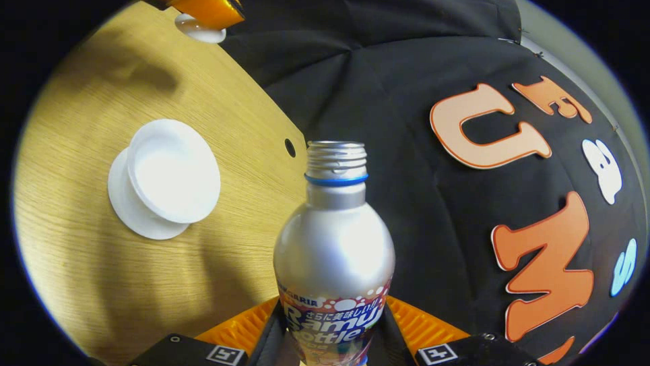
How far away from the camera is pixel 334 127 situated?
547mm

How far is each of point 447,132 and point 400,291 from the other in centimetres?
42.4

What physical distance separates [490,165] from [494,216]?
0.430ft

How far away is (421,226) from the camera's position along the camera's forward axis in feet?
1.365

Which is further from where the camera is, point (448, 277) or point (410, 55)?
point (410, 55)

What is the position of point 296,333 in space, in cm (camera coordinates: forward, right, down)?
(9.7, -1.8, 10.0)

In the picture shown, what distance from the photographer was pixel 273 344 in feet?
0.271

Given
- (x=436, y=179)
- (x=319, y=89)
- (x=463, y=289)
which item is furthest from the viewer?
(x=319, y=89)

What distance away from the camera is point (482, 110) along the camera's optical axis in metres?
0.431

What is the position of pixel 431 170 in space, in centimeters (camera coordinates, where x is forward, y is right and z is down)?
(43.9, 23.5, -3.7)

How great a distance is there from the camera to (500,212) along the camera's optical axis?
1.130ft

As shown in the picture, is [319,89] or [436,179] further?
[319,89]

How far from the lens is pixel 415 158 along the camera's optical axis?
0.456m

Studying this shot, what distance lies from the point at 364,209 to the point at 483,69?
25.01 inches

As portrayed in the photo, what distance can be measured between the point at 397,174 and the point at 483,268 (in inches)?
12.08

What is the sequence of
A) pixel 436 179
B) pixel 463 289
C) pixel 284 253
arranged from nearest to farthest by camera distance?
pixel 284 253
pixel 463 289
pixel 436 179

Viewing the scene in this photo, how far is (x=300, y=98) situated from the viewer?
592mm

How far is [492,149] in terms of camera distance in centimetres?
39.4

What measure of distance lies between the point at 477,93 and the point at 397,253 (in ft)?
1.712

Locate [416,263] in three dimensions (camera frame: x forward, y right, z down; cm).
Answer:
(39.1, 19.1, 18.5)

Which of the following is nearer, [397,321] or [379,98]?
[397,321]

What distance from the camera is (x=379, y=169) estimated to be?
0.495 meters

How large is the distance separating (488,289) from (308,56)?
0.834 metres
